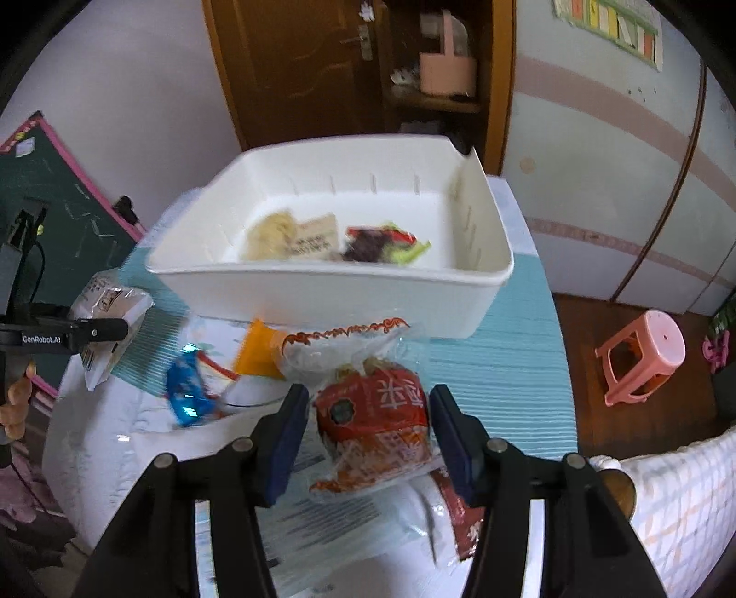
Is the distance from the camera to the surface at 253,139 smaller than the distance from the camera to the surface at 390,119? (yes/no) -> No
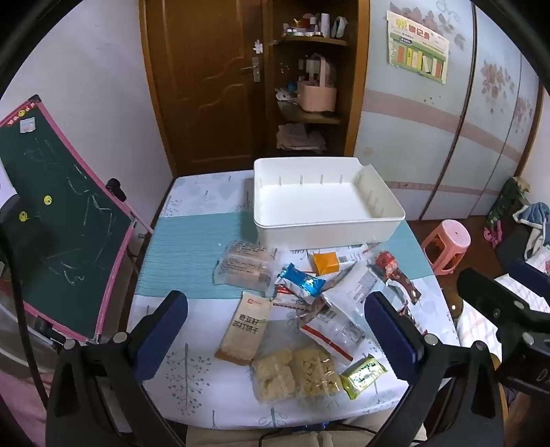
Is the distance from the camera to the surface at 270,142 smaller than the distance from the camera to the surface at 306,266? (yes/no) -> No
